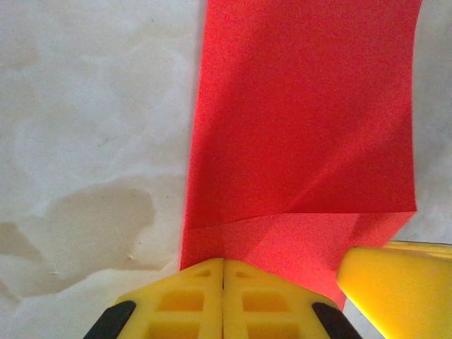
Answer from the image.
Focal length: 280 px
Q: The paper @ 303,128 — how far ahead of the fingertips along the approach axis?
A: Around 2.4 centimeters to go.
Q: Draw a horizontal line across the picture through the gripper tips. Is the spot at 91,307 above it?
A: No.
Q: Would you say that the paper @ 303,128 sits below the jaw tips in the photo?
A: No.
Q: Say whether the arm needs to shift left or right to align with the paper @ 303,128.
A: Looks like right.
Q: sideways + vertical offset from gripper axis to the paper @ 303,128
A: It's 2.7 centimeters right and 4.3 centimeters up in the gripper's frame.
